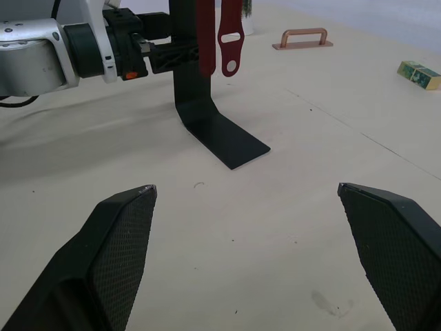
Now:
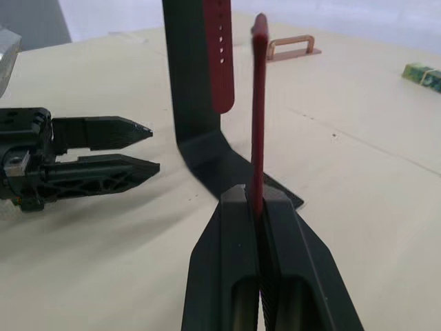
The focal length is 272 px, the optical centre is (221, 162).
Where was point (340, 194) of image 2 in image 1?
[295, 149]
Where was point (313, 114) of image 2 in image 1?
[301, 93]
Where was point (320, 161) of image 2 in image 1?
[290, 126]
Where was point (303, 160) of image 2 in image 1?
[277, 124]
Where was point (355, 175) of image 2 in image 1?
[314, 139]
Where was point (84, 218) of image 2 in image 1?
[108, 140]
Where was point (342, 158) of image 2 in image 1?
[309, 127]
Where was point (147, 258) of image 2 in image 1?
[144, 167]
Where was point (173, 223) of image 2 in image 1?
[166, 151]
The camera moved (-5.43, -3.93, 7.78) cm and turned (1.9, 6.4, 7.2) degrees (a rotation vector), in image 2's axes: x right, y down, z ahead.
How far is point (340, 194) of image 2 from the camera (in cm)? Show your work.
Match in image 1: (295, 149)
Lens distortion: small
With the camera's turn undone = (295, 149) rotated by (-1.9, -6.4, -7.2) degrees = (262, 151)
Disparity in x = 262 - 340 = -78 px
Pixels from centre = 262 - 221 = 41 px
Depth = (focal length * move right - pixels from centre * move ahead) / disparity = (272 * (-5.43) - 41 * 7.78) / (-78) = (-1476.96 - 318.98) / (-78) = -1795.94 / (-78) = 23.0 cm
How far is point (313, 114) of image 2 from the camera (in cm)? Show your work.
Match in image 1: (301, 93)
Lens distortion: small
With the camera's turn undone = (301, 93) rotated by (-1.9, -6.4, -7.2) degrees = (260, 97)
Disparity in x = 260 - 313 = -53 px
Pixels from centre = 260 - 221 = 39 px
Depth = (focal length * move right - pixels from centre * move ahead) / disparity = (272 * (-5.43) - 39 * 7.78) / (-53) = (-1476.96 - 303.42) / (-53) = -1780.38 / (-53) = 33.6 cm
